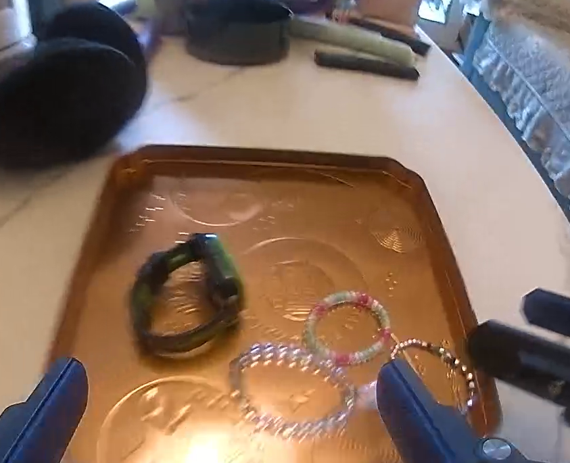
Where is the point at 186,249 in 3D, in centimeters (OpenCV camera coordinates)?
(-5.5, 1.0, 23.1)

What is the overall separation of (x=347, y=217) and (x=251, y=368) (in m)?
0.145

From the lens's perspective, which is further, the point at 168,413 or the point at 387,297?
the point at 387,297

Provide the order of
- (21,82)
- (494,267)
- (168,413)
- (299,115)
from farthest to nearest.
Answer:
(299,115) → (494,267) → (21,82) → (168,413)

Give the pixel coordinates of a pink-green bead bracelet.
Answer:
[347, 326]

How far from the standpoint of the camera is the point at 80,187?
11.86 inches

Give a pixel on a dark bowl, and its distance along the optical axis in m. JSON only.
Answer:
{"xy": [239, 32], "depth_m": 0.461}

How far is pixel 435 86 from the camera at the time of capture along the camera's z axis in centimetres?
54.7

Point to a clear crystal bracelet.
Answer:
(289, 391)

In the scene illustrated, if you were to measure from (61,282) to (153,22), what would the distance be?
421 millimetres

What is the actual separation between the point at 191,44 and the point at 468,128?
36.4 centimetres

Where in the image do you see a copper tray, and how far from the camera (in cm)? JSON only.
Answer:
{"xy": [93, 288], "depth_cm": 23.7}

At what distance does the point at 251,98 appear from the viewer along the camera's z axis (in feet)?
1.415

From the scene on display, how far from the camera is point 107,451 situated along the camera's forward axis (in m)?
0.172

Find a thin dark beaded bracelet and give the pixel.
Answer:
(439, 370)

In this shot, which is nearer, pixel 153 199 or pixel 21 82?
pixel 21 82

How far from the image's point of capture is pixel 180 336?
0.210m

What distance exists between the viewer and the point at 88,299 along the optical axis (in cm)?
23.2

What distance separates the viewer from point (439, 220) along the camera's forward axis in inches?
12.06

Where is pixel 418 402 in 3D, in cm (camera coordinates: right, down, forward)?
(3.4, 4.1, 9.3)

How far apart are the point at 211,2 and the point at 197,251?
1.419 ft

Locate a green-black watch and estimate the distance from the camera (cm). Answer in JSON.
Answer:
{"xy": [185, 296], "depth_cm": 24.6}

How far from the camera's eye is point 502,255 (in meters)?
0.322
